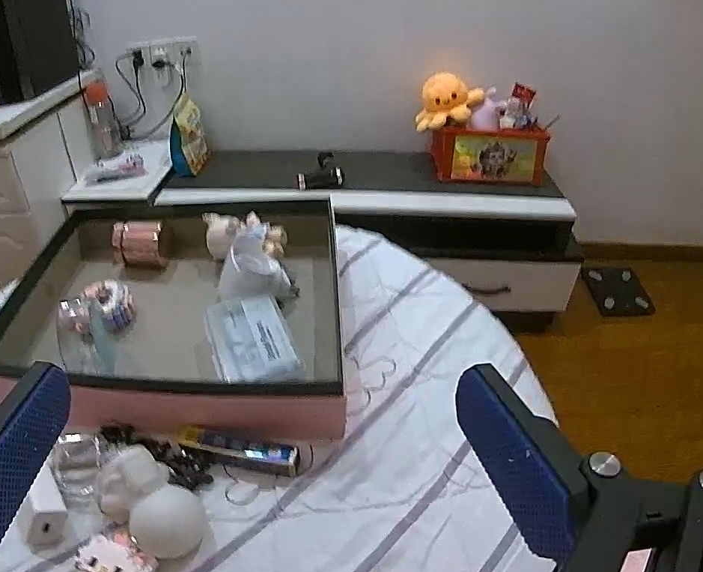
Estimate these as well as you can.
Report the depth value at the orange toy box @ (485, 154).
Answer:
Roughly 124.1 centimeters from the viewpoint.
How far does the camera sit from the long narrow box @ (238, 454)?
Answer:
Its depth is about 27.6 centimeters.
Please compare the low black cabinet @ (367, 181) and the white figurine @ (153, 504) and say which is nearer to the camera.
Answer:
Closer: the white figurine
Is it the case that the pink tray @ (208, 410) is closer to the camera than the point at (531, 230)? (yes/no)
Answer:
yes
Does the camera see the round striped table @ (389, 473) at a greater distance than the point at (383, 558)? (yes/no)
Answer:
yes
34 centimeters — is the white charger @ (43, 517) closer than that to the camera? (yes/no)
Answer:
yes
